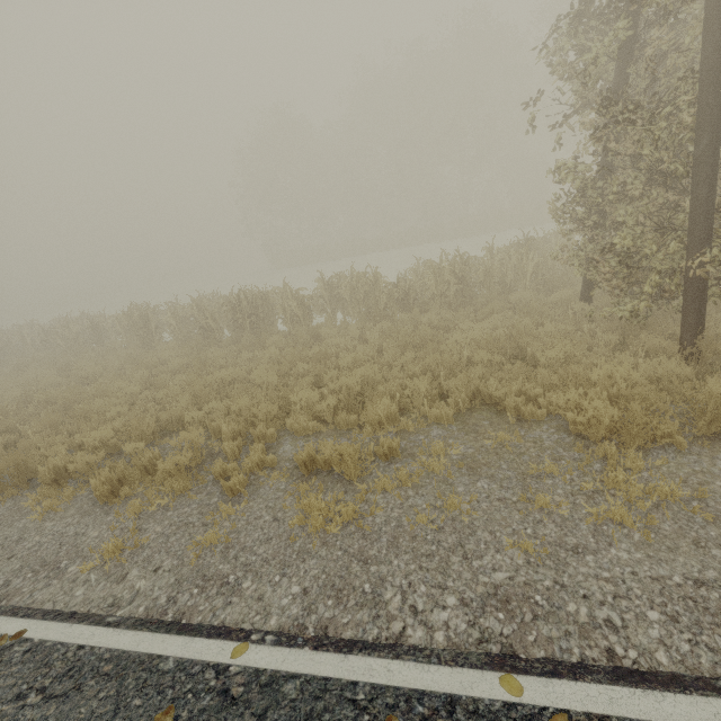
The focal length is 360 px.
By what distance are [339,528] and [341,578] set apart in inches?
24.9

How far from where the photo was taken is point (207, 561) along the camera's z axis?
4.14m

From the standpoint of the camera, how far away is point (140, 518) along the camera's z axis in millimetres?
5098

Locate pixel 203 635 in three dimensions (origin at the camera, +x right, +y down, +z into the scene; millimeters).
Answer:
(-1396, 2446, 3201)

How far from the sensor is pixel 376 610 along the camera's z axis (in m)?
3.20

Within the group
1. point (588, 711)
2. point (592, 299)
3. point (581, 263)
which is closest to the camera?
point (588, 711)

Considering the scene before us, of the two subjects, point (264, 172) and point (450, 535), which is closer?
point (450, 535)

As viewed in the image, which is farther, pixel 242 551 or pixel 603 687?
pixel 242 551

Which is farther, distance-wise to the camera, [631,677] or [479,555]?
[479,555]

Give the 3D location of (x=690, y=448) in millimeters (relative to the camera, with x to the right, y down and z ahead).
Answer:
(3838, 1030, 4199)

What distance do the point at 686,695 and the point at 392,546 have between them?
2.31 meters

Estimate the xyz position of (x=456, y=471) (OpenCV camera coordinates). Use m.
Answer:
(1.24, 1.43, 4.66)

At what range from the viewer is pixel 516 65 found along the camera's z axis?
98.2 feet

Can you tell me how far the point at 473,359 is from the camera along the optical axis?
7332mm

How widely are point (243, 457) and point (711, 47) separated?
853cm

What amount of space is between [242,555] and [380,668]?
2069 millimetres

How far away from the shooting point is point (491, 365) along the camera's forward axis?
7457 millimetres

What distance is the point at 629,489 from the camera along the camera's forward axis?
381cm

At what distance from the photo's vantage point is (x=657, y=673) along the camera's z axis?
240cm

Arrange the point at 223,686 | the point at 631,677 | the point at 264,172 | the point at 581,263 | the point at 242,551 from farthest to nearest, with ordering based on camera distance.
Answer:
the point at 264,172
the point at 581,263
the point at 242,551
the point at 223,686
the point at 631,677

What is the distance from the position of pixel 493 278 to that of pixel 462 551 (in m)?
9.60

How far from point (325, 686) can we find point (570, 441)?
3920 millimetres
